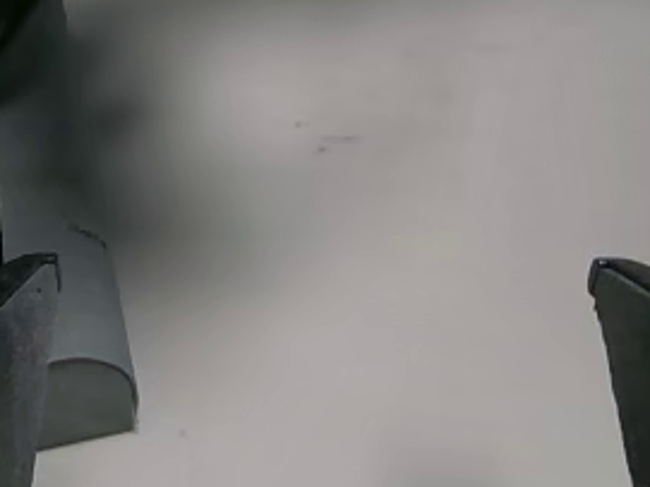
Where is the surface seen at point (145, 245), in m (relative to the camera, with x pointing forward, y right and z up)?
(0.219, -0.042, -0.001)

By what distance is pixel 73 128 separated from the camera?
0.220 m

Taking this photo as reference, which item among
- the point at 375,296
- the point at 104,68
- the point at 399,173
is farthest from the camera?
the point at 104,68

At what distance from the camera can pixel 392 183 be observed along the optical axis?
23.5cm

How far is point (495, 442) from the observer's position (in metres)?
0.183

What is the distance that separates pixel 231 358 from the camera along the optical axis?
196mm

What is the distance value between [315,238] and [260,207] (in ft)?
0.057

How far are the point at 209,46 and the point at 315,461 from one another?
0.143m

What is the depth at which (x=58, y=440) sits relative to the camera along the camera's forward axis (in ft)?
0.591

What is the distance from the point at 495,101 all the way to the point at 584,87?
26mm

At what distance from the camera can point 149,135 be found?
0.248 meters

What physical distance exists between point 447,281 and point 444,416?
36mm

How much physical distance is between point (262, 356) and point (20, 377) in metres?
0.095

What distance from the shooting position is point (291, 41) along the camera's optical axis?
27.9 cm

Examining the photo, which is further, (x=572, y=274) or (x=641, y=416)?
(x=572, y=274)

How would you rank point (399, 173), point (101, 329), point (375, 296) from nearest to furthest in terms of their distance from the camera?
point (101, 329) → point (375, 296) → point (399, 173)

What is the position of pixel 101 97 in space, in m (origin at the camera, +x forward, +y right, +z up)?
(0.259, -0.063, 0.041)

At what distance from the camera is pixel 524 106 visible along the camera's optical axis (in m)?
0.258

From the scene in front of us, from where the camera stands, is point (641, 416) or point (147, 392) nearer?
point (641, 416)

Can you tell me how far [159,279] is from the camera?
0.691 feet

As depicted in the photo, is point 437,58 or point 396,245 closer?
point 396,245

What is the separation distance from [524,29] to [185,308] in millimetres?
143

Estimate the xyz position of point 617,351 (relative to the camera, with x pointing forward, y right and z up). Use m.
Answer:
(0.116, 0.035, -0.013)
